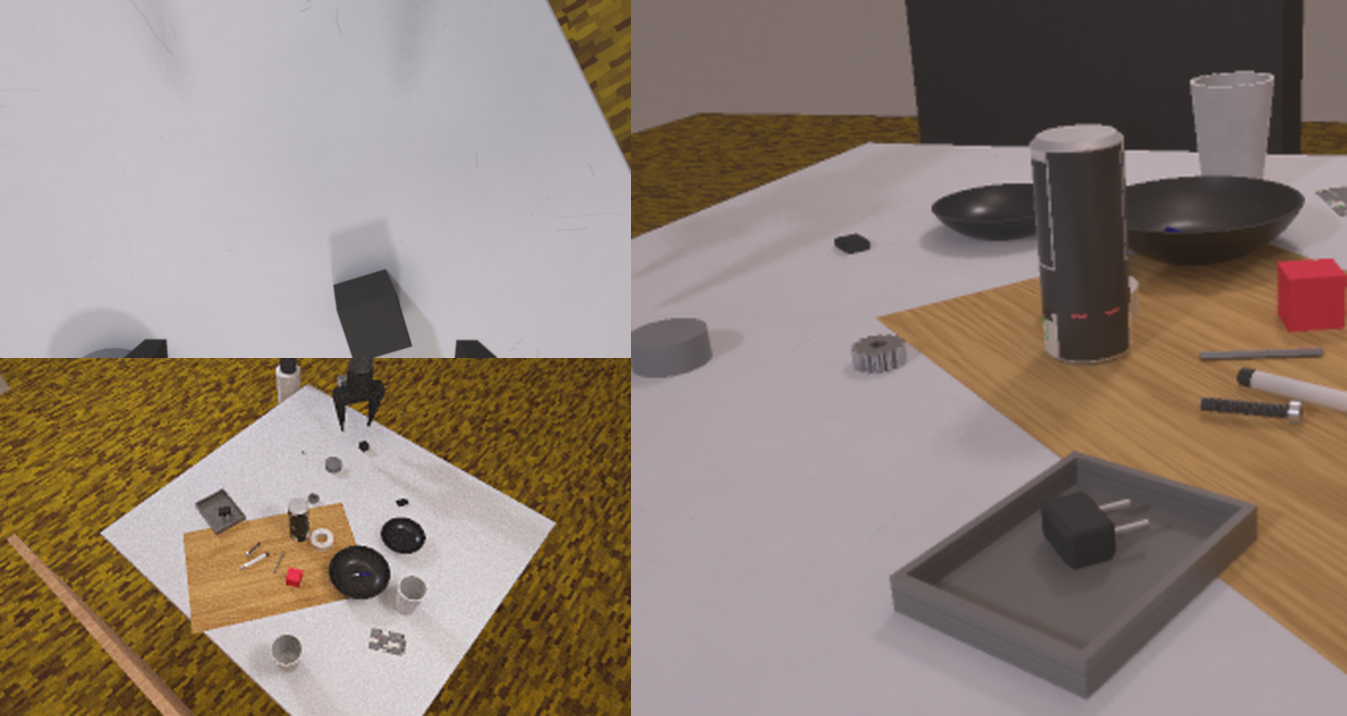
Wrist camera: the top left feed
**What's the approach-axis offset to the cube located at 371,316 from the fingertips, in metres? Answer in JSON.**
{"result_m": 0.049}

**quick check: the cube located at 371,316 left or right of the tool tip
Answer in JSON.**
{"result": "right"}

